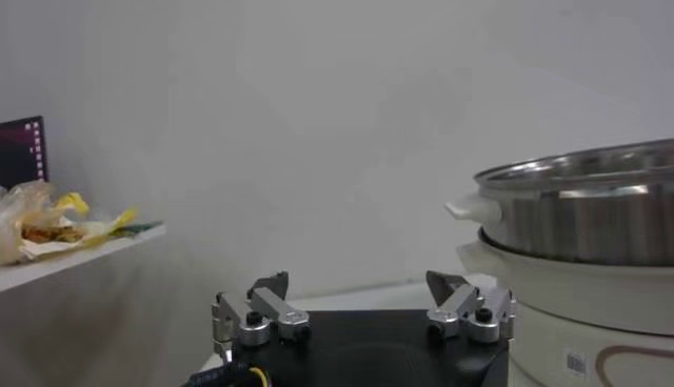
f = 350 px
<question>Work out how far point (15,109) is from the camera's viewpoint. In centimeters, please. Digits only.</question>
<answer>76.5</answer>
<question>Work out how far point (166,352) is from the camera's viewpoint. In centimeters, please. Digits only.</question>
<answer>80.5</answer>
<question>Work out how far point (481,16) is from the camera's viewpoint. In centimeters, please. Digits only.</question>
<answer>63.9</answer>
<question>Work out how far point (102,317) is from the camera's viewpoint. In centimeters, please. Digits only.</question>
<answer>81.5</answer>
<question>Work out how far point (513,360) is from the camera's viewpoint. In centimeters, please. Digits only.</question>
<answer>39.3</answer>
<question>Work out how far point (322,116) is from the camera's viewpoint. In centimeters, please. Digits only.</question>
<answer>69.4</answer>
